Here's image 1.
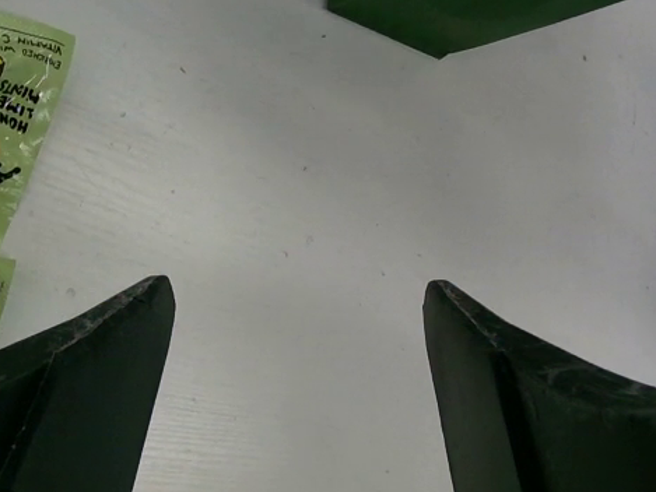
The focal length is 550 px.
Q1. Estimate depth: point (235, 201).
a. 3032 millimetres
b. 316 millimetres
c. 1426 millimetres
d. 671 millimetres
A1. b

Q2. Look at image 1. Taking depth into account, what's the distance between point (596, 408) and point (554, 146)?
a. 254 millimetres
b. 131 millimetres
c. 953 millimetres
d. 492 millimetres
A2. d

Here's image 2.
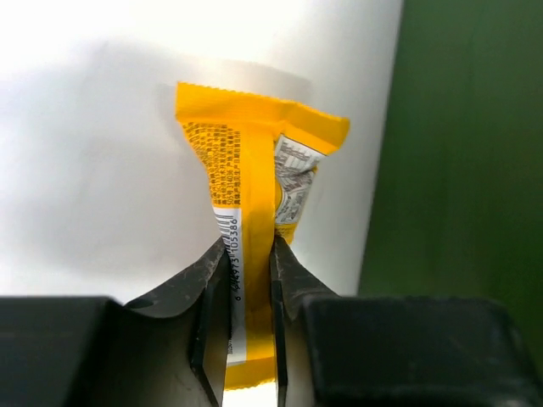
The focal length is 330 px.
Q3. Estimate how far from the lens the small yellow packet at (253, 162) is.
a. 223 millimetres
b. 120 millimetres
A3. b

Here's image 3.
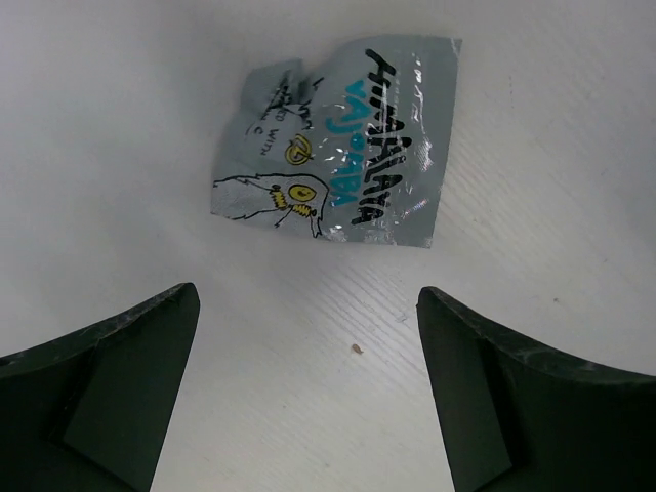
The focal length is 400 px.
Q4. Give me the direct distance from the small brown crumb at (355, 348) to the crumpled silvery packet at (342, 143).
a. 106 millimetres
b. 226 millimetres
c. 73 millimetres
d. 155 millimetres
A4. a

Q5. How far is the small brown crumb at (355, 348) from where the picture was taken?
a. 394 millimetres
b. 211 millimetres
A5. b

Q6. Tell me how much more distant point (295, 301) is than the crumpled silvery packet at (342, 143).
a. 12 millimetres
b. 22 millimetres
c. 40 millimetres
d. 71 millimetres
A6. c

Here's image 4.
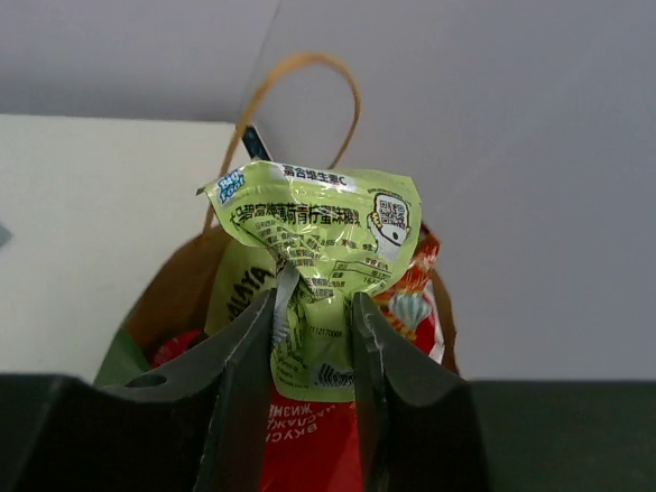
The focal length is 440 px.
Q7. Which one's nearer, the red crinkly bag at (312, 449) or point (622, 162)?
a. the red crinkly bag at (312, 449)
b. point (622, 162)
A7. a

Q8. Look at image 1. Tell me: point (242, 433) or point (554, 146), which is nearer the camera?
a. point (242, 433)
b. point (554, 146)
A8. a

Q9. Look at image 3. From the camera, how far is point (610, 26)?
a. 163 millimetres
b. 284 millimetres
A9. a

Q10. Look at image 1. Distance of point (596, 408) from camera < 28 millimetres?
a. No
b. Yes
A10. a

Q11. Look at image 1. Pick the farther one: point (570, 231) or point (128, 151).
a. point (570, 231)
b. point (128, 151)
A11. a

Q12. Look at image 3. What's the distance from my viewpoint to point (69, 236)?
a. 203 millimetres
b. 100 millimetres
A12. a

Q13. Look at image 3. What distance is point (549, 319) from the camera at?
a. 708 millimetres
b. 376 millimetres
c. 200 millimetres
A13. c

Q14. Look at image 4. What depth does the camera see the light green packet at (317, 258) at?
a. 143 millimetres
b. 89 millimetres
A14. a

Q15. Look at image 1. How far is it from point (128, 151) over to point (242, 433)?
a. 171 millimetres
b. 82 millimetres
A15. a

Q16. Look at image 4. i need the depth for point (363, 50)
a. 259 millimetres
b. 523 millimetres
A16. b

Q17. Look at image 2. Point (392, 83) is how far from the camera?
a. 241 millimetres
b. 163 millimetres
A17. b

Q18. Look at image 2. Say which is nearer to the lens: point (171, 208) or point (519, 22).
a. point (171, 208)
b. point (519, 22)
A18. b

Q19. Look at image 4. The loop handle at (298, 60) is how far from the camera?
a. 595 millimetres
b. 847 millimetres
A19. a

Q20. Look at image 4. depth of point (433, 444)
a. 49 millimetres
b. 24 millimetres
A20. a

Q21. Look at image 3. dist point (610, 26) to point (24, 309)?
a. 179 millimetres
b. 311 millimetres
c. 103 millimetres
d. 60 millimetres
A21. b

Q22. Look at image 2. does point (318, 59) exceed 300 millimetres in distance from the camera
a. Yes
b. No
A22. b

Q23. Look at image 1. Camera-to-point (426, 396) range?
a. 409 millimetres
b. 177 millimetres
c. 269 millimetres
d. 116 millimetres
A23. a

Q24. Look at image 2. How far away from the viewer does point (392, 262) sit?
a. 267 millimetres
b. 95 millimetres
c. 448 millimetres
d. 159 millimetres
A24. d

